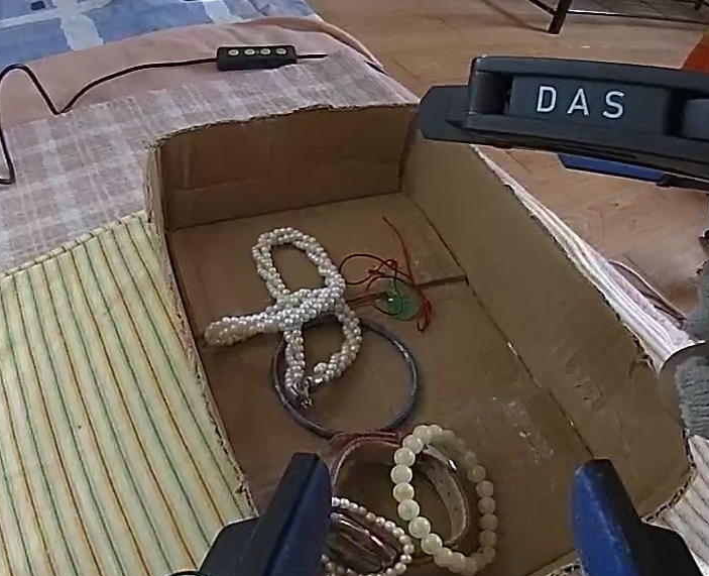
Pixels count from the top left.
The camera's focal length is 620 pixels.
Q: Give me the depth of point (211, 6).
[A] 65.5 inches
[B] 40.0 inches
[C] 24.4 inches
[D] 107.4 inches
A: C
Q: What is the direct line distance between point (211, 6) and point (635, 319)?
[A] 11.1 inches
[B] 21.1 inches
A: B
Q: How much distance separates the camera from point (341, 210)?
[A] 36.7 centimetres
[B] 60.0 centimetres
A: A
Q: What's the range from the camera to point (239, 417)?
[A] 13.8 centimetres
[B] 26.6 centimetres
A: B
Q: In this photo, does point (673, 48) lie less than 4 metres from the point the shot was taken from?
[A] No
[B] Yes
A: B
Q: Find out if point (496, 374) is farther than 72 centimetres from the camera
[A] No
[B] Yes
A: A
